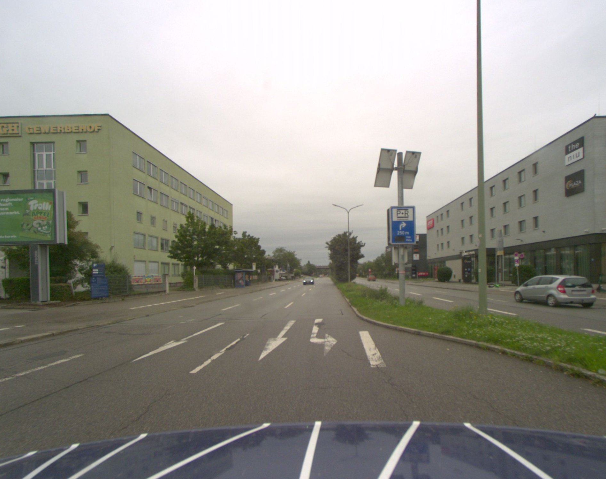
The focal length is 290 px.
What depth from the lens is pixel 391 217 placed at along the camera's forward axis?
11297 millimetres

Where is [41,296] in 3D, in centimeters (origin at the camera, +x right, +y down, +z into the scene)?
(-1339, 302, 1548)

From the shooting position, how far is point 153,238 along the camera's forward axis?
132ft

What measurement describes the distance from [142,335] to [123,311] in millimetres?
7725

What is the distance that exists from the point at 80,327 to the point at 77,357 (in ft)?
17.5

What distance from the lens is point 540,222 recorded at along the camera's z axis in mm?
31965

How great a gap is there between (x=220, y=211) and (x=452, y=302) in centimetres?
5623

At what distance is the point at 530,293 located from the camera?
14794 mm

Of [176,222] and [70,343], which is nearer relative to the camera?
[70,343]

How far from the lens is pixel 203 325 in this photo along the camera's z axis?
34.8 ft

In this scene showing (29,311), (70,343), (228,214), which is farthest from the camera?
(228,214)

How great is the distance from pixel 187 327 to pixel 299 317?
13.6 feet

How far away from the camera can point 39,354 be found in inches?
285

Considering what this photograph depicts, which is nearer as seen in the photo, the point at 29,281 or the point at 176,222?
the point at 29,281

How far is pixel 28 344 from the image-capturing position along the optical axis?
842cm

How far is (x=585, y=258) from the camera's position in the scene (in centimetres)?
4731

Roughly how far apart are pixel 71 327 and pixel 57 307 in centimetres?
574

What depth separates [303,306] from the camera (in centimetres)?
1555

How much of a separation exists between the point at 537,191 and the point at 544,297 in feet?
85.1

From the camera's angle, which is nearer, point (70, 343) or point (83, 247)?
point (70, 343)

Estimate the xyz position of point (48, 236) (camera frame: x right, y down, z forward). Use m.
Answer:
(-12.89, -0.06, 15.73)

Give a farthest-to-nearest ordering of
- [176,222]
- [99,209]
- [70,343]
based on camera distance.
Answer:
[176,222] > [99,209] > [70,343]

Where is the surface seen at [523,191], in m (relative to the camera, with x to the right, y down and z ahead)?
(27.31, -5.83, 35.42)
